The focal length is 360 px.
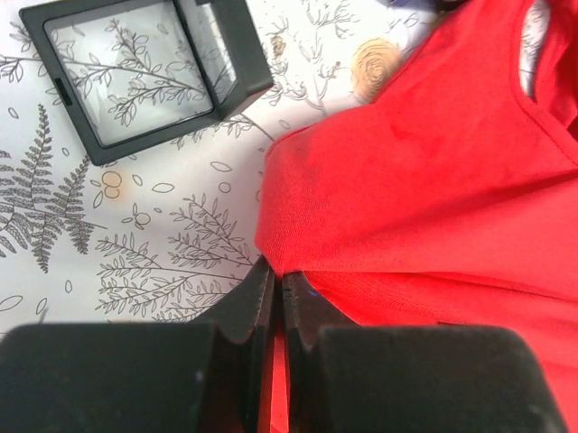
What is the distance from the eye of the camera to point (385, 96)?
0.208 meters

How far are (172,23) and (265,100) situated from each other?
0.059m

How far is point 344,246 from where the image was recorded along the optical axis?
177 millimetres

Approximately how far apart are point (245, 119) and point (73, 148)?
0.085 metres

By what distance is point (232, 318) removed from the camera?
0.081 metres

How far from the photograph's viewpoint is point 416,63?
210 millimetres

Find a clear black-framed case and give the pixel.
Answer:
(144, 72)

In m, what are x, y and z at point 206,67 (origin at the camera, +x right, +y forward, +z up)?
(-0.038, 0.177, 0.077)

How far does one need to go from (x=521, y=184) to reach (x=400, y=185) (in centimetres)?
10.3

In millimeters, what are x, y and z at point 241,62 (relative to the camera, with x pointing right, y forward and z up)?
(-13, 110, 49)

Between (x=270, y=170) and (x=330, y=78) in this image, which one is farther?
(x=330, y=78)

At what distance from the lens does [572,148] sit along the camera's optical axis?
250 mm

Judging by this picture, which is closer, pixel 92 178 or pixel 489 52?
pixel 92 178

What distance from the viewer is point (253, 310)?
8.7 cm

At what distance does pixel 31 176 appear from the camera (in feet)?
0.536

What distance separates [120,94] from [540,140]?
0.895 ft

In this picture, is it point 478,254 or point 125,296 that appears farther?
point 478,254

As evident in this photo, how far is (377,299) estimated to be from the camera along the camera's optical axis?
0.193 metres
